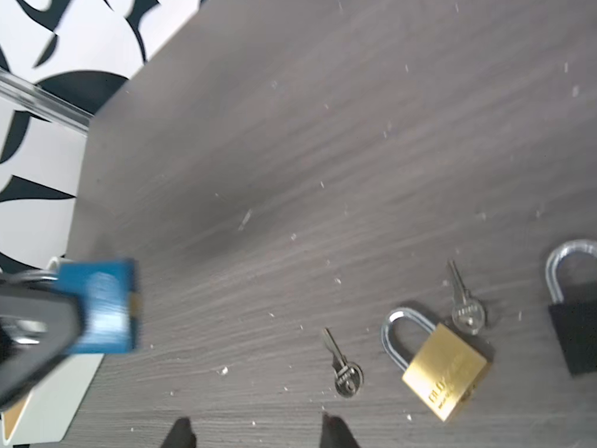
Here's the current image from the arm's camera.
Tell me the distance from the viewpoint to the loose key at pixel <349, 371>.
0.246 m.

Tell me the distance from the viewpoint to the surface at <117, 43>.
0.621 m.

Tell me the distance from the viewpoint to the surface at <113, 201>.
0.546 m.

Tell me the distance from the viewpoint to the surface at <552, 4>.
0.228 m.

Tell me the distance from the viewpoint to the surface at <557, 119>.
0.211 m.

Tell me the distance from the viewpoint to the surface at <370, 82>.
0.297 m.

